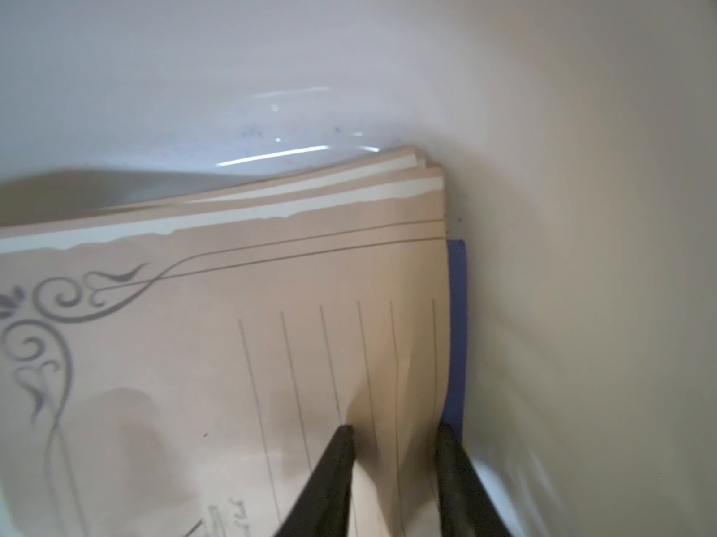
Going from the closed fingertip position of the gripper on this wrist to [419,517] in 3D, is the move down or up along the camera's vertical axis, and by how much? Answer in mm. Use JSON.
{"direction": "down", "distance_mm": 28}

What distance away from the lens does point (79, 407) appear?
10.5 centimetres

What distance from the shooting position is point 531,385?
0.09 metres

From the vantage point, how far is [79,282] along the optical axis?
0.10 m

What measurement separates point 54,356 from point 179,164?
6.8cm

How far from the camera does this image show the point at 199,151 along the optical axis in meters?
0.09

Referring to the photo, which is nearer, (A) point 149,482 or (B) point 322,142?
(B) point 322,142

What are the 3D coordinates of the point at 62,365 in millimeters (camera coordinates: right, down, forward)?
(-91, 28, 103)

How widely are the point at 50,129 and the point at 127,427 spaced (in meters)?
0.09

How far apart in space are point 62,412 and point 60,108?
3.39 inches

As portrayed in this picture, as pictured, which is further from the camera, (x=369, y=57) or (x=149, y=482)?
(x=149, y=482)

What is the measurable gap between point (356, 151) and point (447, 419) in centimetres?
8.5

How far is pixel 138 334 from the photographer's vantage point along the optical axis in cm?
10.1

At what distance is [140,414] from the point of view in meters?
0.10

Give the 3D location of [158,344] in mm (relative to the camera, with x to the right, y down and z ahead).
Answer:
(-62, 23, 102)

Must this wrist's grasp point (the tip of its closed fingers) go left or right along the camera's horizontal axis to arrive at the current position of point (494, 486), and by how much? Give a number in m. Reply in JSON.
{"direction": "right", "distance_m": 0.036}

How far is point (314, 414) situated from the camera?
0.347 feet

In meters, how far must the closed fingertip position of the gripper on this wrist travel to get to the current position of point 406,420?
0.009

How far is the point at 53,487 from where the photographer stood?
106mm

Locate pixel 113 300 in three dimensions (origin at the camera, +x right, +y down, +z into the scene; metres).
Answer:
(-0.074, 0.009, 0.100)

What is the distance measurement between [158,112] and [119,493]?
4.45 inches

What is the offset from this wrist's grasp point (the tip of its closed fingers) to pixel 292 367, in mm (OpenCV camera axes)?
(-32, -20, 10)

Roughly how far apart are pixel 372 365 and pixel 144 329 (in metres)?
0.07

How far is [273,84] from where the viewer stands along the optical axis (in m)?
0.09
